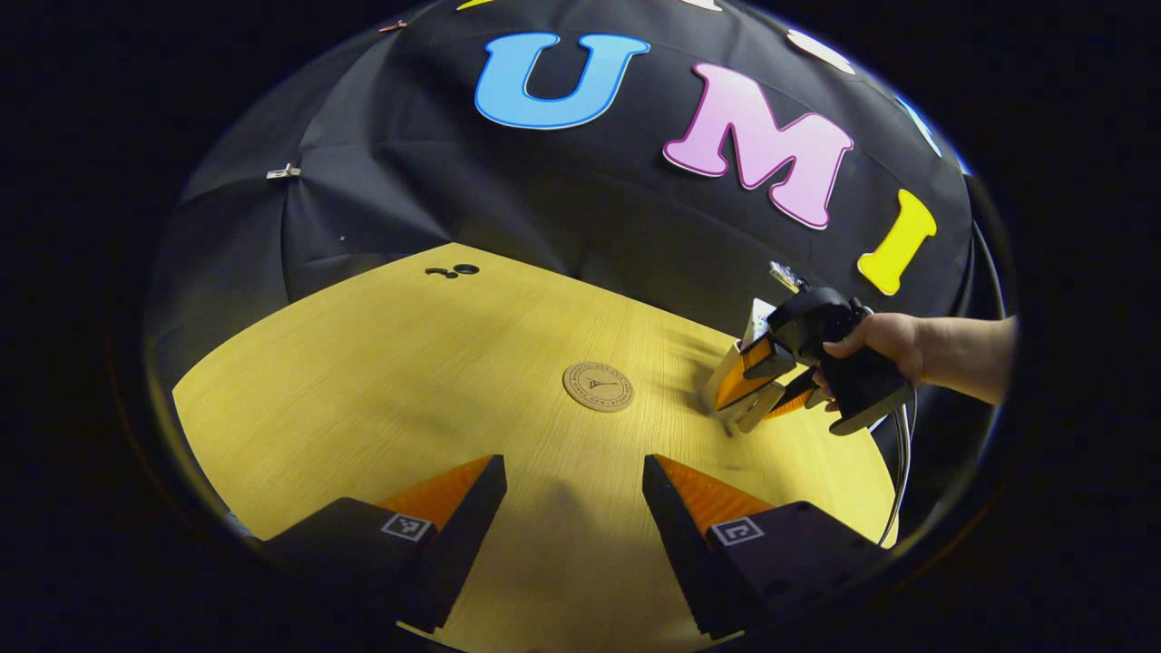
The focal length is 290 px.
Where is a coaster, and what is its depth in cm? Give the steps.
Location: (597, 387)
Edge pixels: (565, 370), (630, 402)
Size in pixels = √((630 − 565)² + (402 − 370)²) = 72 px
Real size ≈ 8.8 cm
Distance = focal length × real size ÷ size in pixels = 290 × 8.8 ÷ 72 = 35.4 cm
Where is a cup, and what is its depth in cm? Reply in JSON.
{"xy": [715, 384], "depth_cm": 34.1}
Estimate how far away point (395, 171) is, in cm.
46.5
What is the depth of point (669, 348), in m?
0.463
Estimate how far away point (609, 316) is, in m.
0.512
